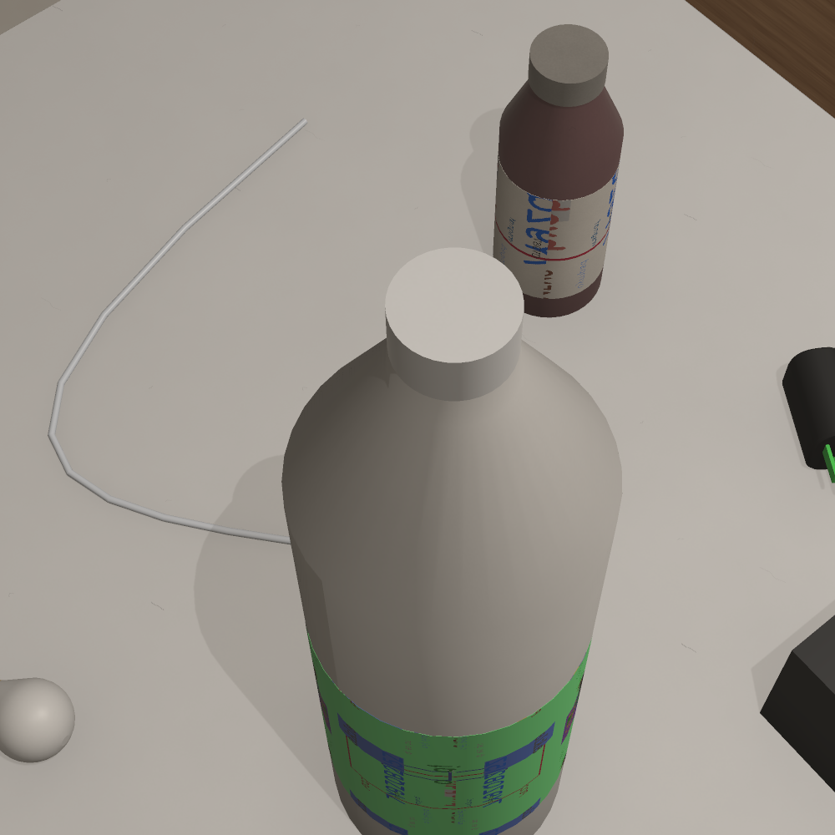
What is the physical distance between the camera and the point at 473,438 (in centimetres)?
35.8

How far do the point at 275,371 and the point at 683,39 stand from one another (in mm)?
276

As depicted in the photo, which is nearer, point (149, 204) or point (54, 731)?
point (54, 731)

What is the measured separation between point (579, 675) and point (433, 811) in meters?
0.080

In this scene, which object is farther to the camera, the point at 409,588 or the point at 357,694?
the point at 357,694

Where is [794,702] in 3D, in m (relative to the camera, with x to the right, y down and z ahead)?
(0.139, 0.105, 0.586)

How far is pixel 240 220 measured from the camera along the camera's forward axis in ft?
2.431

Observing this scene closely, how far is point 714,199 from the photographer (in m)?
0.744

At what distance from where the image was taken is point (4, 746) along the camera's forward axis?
592mm

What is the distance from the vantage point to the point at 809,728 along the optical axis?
58.8 cm

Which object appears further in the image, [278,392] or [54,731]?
[278,392]

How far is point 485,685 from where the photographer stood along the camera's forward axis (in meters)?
0.421

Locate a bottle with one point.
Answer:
[558, 173]

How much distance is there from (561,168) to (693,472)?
0.144 metres

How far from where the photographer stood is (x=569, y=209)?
0.644 m

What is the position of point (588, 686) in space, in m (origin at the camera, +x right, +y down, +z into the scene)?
(0.067, 0.106, 0.625)

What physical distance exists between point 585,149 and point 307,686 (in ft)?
0.780

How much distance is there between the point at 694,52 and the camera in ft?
2.593
